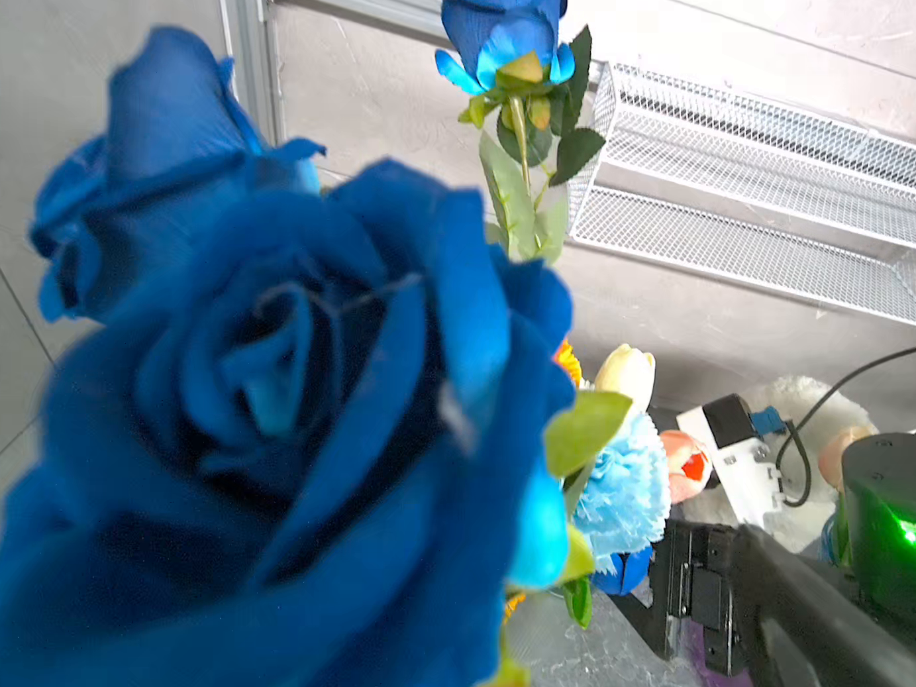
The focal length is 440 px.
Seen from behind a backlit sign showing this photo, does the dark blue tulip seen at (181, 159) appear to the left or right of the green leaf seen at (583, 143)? right
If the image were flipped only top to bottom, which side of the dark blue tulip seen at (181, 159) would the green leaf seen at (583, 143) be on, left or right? right
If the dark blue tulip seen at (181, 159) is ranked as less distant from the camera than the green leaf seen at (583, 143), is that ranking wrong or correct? correct
